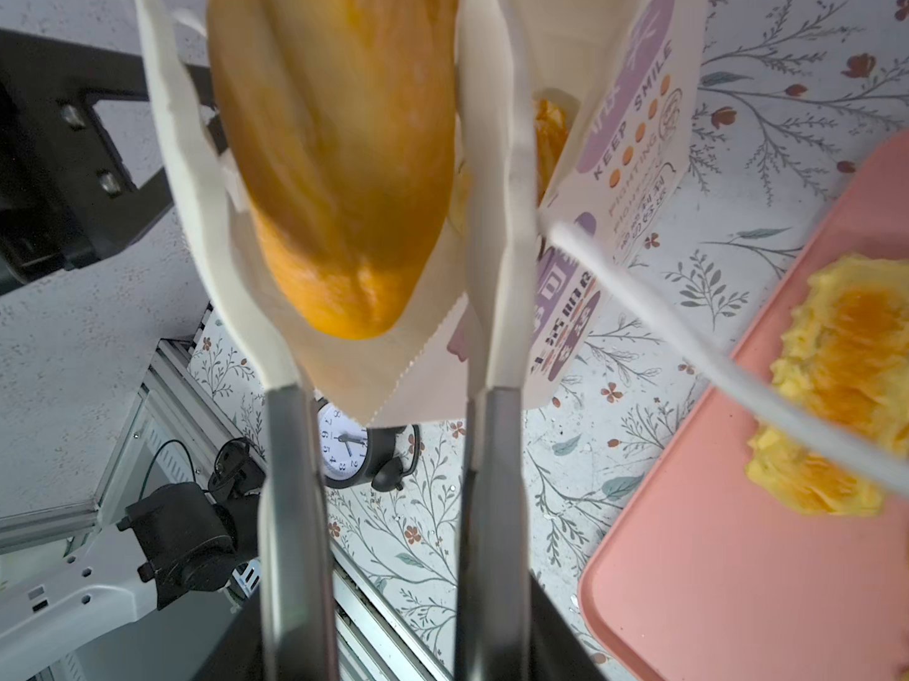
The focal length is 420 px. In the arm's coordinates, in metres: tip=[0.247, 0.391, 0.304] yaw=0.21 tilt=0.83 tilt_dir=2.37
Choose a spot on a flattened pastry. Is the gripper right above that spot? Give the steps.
Flattened pastry: pixel (865, 382)
Spot straight below the gripper: (395, 568)
Gap right in the picture ~ 0.155 m
Gap up in the picture ~ 0.049 m
Picture right, in the arm's axes = (cos(yaw), sin(yaw)) = (cos(0.21), sin(0.21)) = (0.978, 0.208)
Picture up, in the arm's axes = (-sin(yaw), cos(yaw)) = (-0.208, 0.978)
Move = gap right * picture right + gap up * picture up = 0.155 * (0.978, 0.208) + 0.049 * (-0.208, 0.978) = (0.141, 0.080) m
Goal = tip + move = (0.247, 0.391) + (0.141, 0.080) = (0.388, 0.471) m
Length of the move = sqrt(0.141**2 + 0.080**2) = 0.162 m
Lined up (within 0.02 m)? 0.162 >= 0.02, so no
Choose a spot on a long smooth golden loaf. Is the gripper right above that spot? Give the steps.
Long smooth golden loaf: pixel (343, 161)
Spot straight below the gripper: (395, 568)
Gap right in the picture ~ -0.003 m
Gap up in the picture ~ 0.087 m
Picture right, in the arm's axes = (cos(yaw), sin(yaw)) = (cos(0.21), sin(0.21)) = (0.978, 0.208)
Picture up, in the arm's axes = (-sin(yaw), cos(yaw)) = (-0.208, 0.978)
Move = gap right * picture right + gap up * picture up = -0.003 * (0.978, 0.208) + 0.087 * (-0.208, 0.978) = (-0.021, 0.084) m
Goal = tip + move = (0.247, 0.391) + (-0.021, 0.084) = (0.226, 0.475) m
Length of the move = sqrt((-0.021)**2 + 0.084**2) = 0.087 m
Lined up (within 0.02 m)? 0.087 >= 0.02, so no
